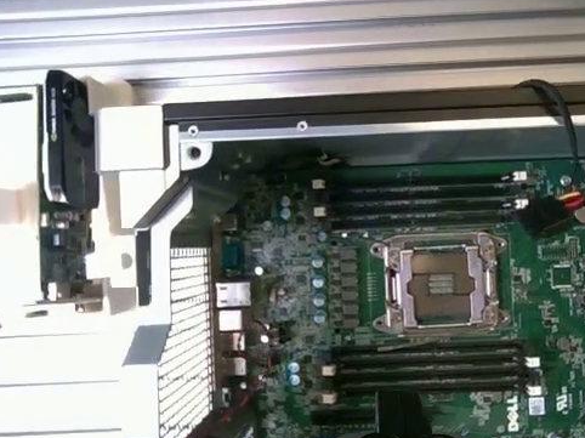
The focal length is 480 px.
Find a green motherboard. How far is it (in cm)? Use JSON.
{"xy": [558, 291], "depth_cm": 36.1}
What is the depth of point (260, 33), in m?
0.39
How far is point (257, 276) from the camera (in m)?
0.37
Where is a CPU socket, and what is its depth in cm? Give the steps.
Location: (442, 283)
Edge pixels: (387, 286), (496, 281)
Span in the image = sqrt((496 - 387)**2 + (286 - 281)**2) = 109 px
True span ~ 8.2 cm
Distance from the camera = focal length * true span / span in the image = 480 * 8.2 / 109 = 36.1 cm
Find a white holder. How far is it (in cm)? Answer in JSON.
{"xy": [117, 159], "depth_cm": 21.8}
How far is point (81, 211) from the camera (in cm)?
34.1
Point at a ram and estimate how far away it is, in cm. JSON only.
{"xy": [419, 205], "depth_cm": 36.4}
